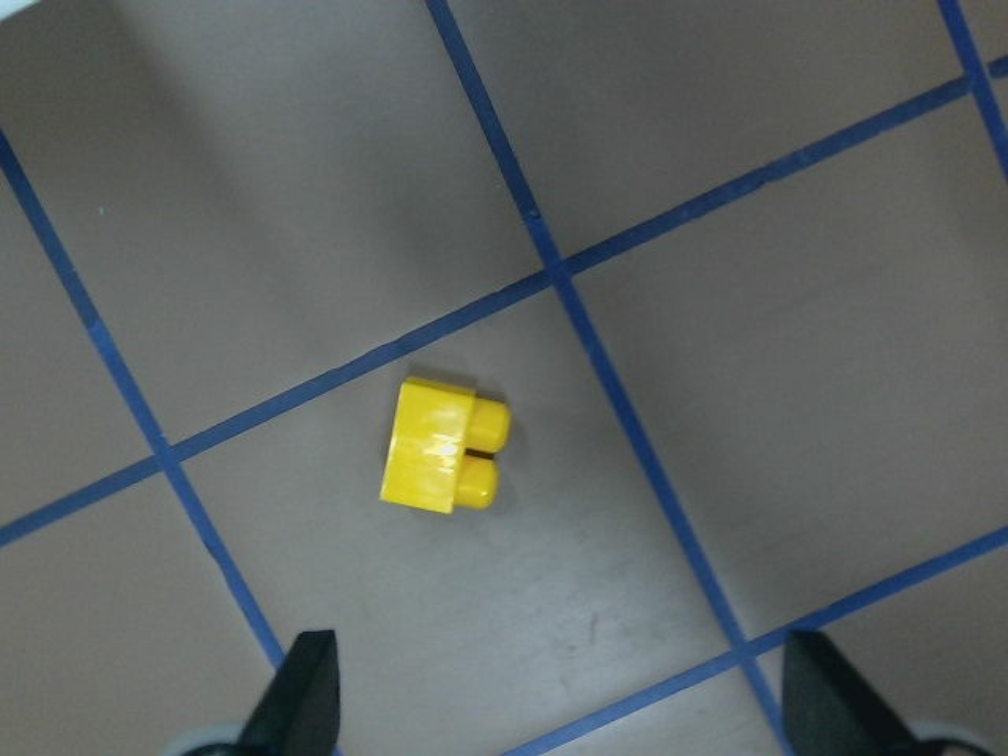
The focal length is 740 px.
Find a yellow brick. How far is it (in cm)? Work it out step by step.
Pixel: (446, 448)
Edge pixels: (433, 510), (460, 384)
Apparent size = √((460 - 433)² + (510 - 384)²) = 129 px
Real size ≈ 7.2 cm
Distance = focal length × real size / apparent size = 740 × 7.2 / 129 = 41.3 cm
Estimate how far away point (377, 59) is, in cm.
38.6
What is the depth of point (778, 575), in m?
0.435
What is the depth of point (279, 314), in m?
0.410
